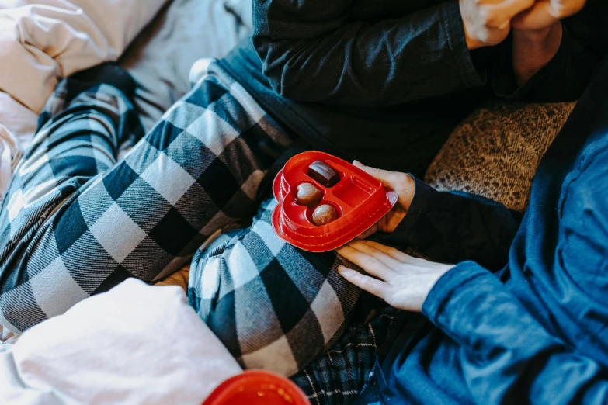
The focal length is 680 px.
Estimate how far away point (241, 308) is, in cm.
89.3
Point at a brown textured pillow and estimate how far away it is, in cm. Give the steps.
Pixel: (498, 150)
Edge pixels: (436, 188), (574, 105)
Span in the image = sqrt((574 - 436)**2 + (188 - 105)**2) = 161 px
Actual span ~ 24.3 cm
Depth = focal length * actual span / span in the image = 680 * 24.3 / 161 = 102.6 cm
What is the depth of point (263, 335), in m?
0.883
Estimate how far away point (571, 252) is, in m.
0.842
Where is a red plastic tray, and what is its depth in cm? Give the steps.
Pixel: (342, 196)
Edge pixels: (276, 207), (397, 198)
Span in the image = sqrt((397 - 276)**2 + (207 - 198)**2) = 121 px
Actual span ~ 16.5 cm
Depth = focal length * actual span / span in the image = 680 * 16.5 / 121 = 92.7 cm
